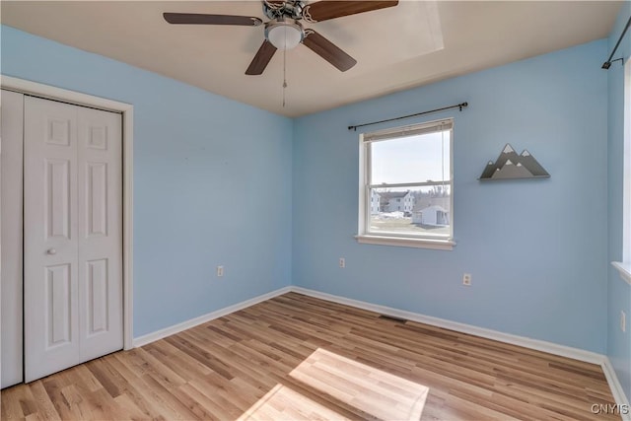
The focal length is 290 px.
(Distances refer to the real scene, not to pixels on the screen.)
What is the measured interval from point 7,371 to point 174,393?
1.20 meters

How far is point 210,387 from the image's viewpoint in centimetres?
205

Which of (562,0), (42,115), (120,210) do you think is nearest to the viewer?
(562,0)

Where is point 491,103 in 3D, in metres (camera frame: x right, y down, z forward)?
(1.64, -1.00, 2.72)

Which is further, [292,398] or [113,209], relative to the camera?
[113,209]

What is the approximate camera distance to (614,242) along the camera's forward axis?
6.84 ft

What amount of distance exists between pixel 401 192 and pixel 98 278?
309 cm

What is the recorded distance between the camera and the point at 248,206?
3.71 metres

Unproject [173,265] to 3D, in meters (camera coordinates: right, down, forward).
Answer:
(-1.43, 0.55, 2.93)

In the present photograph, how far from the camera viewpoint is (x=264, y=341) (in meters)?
2.73

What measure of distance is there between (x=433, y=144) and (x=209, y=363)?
3.00m

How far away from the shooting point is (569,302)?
2406 millimetres

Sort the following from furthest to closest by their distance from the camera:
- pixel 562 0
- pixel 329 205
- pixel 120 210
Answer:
1. pixel 329 205
2. pixel 120 210
3. pixel 562 0

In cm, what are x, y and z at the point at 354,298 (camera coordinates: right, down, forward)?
(49, 111, 368)

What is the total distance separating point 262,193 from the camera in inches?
153

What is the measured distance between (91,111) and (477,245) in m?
3.64

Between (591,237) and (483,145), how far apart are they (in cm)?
112

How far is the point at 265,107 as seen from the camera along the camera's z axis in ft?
12.5

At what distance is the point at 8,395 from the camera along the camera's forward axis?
1.96m

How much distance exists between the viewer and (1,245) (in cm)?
202

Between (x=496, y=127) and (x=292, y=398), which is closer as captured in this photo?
(x=292, y=398)

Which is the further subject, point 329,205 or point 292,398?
point 329,205

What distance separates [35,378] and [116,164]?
1.72 m
